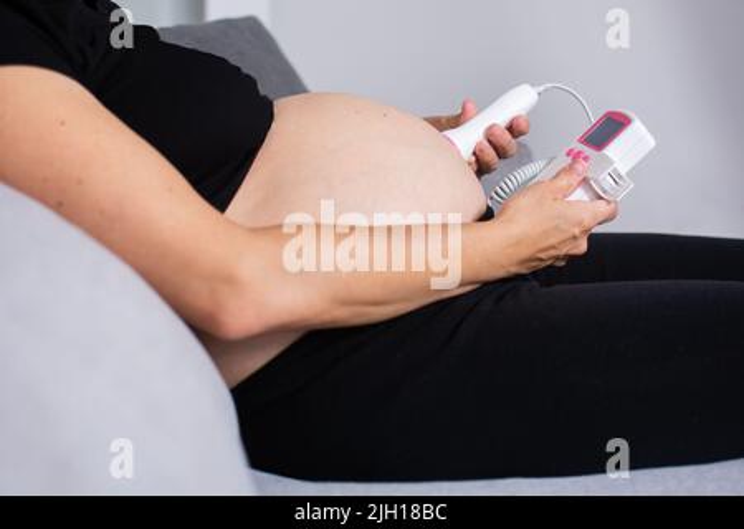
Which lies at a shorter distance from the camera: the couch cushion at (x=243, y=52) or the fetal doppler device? The fetal doppler device
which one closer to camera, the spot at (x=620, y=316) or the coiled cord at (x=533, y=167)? The spot at (x=620, y=316)
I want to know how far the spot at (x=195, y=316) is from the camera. Roughly 43.6 inches
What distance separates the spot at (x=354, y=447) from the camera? Roughly 45.8 inches
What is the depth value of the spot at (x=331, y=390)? Roughly 45.6 inches
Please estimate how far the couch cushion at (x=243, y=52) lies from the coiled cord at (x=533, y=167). Roughly 13.1 inches
